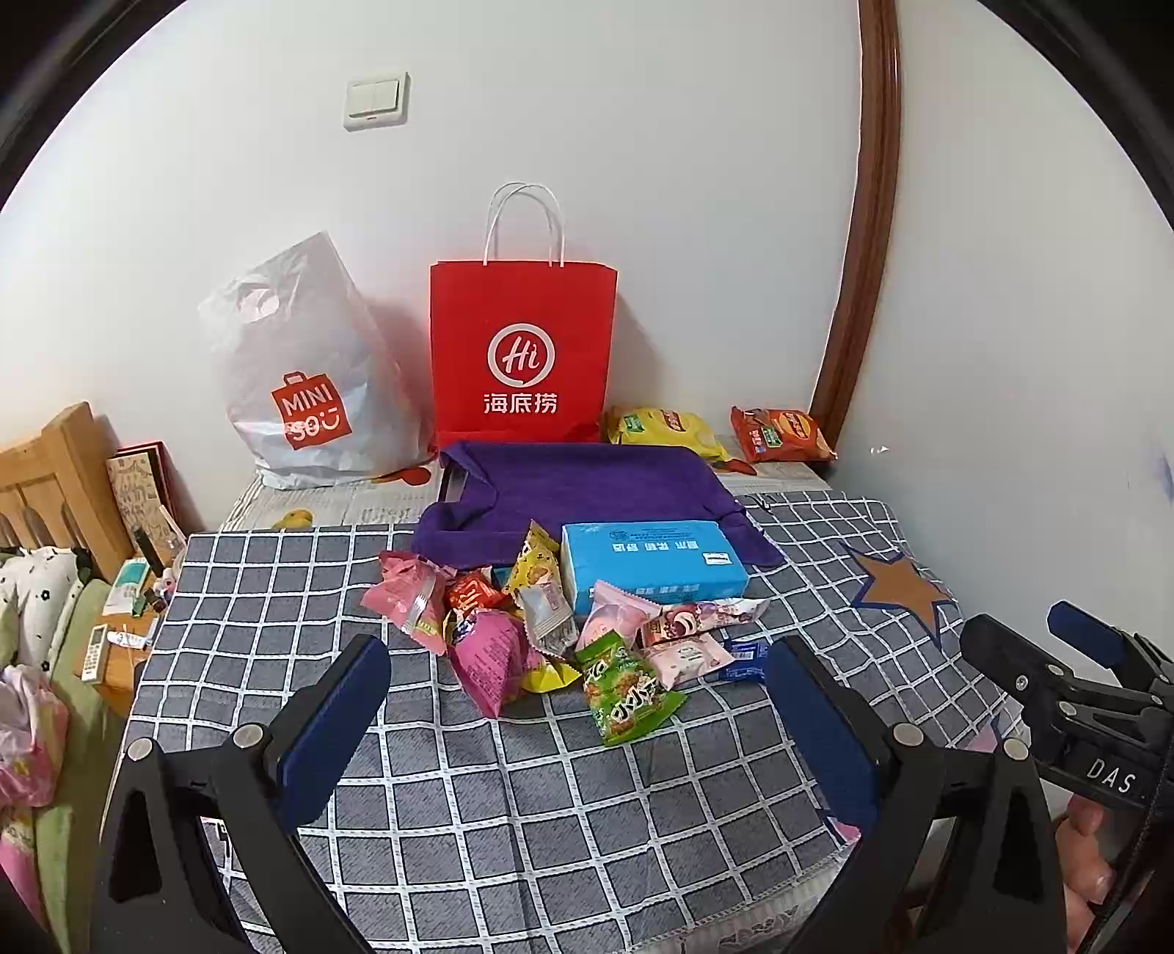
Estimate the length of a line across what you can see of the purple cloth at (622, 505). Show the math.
Actual span ≈ 34.2 cm
Edges: (431, 505), (739, 505)
Apparent span = 739 - 431 = 308 px
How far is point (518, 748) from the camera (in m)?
0.276
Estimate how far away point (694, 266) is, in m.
0.608
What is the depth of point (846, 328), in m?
0.671
